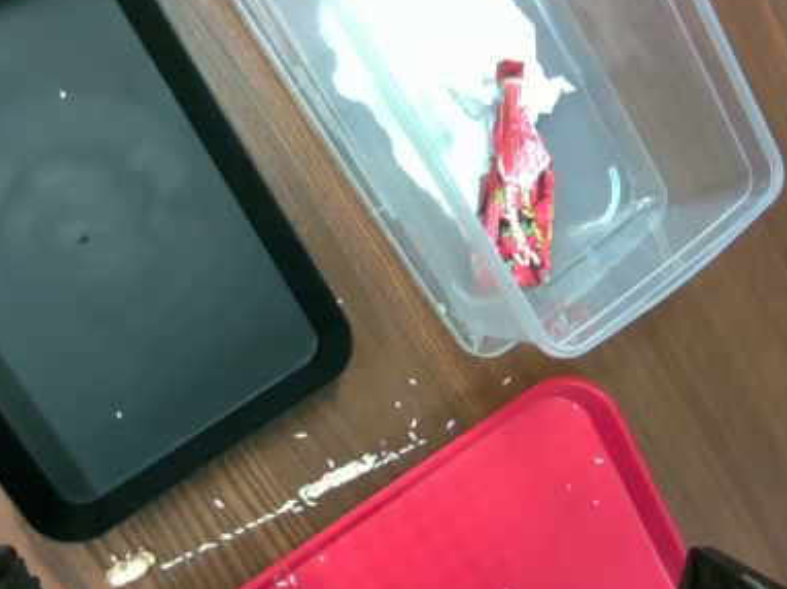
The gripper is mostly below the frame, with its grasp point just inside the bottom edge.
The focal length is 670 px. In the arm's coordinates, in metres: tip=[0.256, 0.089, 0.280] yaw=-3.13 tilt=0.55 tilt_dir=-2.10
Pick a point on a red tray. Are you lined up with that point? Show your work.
Red tray: at (491, 577)
Spot straight below the gripper: (197, 406)
Error right in the picture ≈ 0.186 m
Error up in the picture ≈ -0.113 m
Picture right, in the arm's axes = (cos(yaw), sin(yaw)) = (cos(-3.13), sin(-3.13)) = (-1.000, -0.012)
Picture up, in the arm's axes = (-sin(yaw), cos(yaw)) = (0.012, -1.000)
Move = error right × picture right + error up × picture up = 0.186 × (-1.000, -0.012) + (-0.113) × (0.012, -1.000) = (-0.187, 0.111) m
Target = tip + move = (0.256, 0.089) + (-0.187, 0.111) = (0.069, 0.200) m
Length of the move = √((-0.187)² + 0.111²) = 0.217 m
Lined up (within 0.02 m)? 0.217 ≥ 0.02, so no
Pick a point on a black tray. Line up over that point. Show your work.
Black tray: at (42, 211)
Spot straight below the gripper: (197, 406)
Error right in the picture ≈ -0.082 m
Error up in the picture ≈ 0.105 m
Picture right, in the arm's axes = (cos(yaw), sin(yaw)) = (cos(-3.13), sin(-3.13)) = (-1.000, -0.012)
Picture up, in the arm's axes = (-sin(yaw), cos(yaw)) = (0.012, -1.000)
Move = error right × picture right + error up × picture up = -0.082 × (-1.000, -0.012) + 0.105 × (0.012, -1.000) = (0.083, -0.104) m
Target = tip + move = (0.256, 0.089) + (0.083, -0.104) = (0.339, -0.015) m
Length of the move = √(0.083² + (-0.104)²) = 0.133 m
Lined up before the move (within 0.02 m)? 0.133 ≥ 0.02, so no
